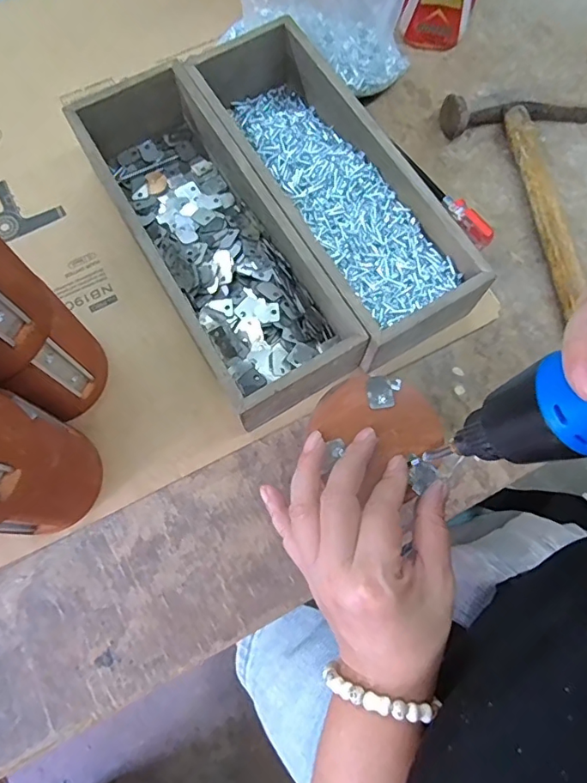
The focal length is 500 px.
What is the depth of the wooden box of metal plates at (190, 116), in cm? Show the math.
Edge pixels: (128, 78), (313, 395)
Physical span ≈ 28.5 cm
Span in the image = √((313 - 128)² + (395 - 78)²) = 367 px
Distance from the camera = focal length · physical span / span in the image = 500 · 28.5 / 367 = 38.8 cm
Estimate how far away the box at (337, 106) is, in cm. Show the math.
Edge pixels: (256, 29), (437, 334)
Physical span ≈ 28.6 cm
Span in the image = √((437 - 256)² + (334 - 29)²) = 355 px
Distance from the camera = focal length · physical span / span in the image = 500 · 28.6 / 355 = 40.3 cm
